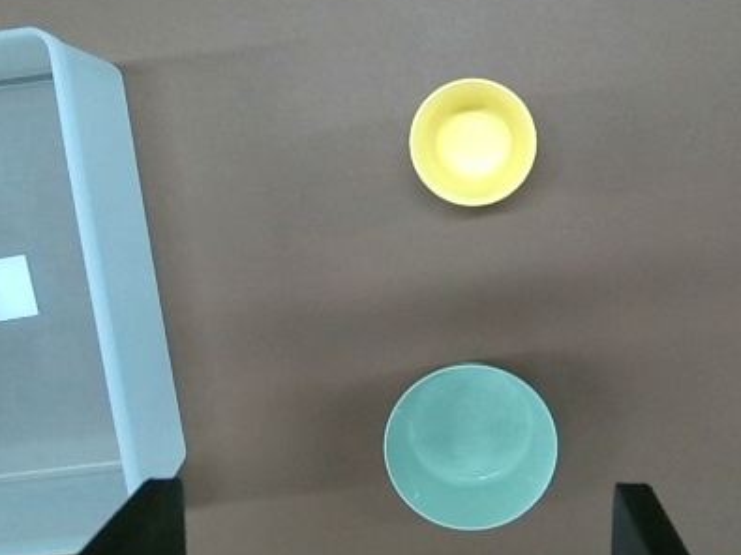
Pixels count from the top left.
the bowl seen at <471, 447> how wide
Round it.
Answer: Measured across, the bowl seen at <471, 447> comes to 13 cm.
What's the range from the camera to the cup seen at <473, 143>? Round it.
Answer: In this image, the depth of the cup seen at <473, 143> is roughly 52 cm.
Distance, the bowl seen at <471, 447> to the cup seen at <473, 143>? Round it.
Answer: As the crow flies, the bowl seen at <471, 447> to the cup seen at <473, 143> is 23 cm.
